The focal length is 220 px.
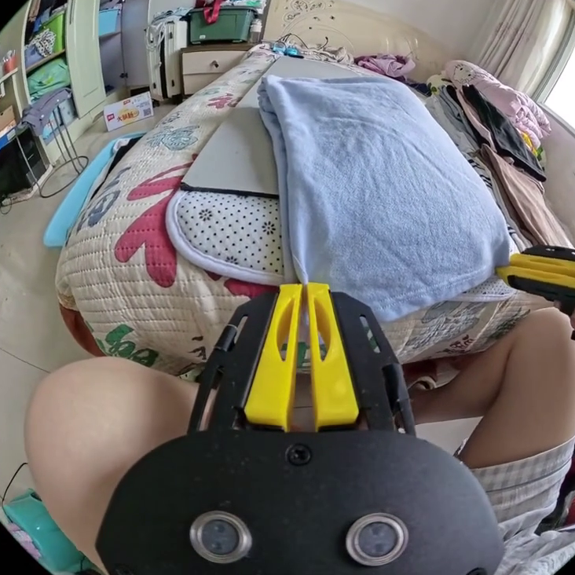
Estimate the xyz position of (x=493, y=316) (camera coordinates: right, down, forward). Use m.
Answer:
(0.379, 0.058, 0.293)

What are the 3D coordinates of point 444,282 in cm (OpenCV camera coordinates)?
(17.5, -0.4, 20.7)

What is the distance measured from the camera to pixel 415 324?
269 mm

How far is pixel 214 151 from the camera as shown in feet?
0.800

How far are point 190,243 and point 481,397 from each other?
55.9 centimetres

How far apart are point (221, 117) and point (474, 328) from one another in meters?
0.627

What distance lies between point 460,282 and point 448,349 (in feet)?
0.903

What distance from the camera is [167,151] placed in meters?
0.258

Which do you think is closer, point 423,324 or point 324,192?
point 324,192

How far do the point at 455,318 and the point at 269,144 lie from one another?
0.385 meters

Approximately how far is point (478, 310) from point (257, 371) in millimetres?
385

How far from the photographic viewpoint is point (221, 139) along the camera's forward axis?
0.262m

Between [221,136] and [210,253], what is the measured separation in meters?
0.202

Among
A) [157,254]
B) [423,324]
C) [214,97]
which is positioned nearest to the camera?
[157,254]

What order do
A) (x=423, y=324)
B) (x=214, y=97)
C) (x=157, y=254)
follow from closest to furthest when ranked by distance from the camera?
(x=157, y=254) < (x=423, y=324) < (x=214, y=97)

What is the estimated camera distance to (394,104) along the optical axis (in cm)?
24.3

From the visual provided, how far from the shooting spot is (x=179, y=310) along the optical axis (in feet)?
0.699

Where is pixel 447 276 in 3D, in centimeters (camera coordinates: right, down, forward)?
(17.9, -1.2, 20.6)

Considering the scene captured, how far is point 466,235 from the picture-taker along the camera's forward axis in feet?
0.677

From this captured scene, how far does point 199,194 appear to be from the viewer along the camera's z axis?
204 mm

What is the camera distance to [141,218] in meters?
0.186

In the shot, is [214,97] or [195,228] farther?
[214,97]

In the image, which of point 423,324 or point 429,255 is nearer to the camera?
point 429,255
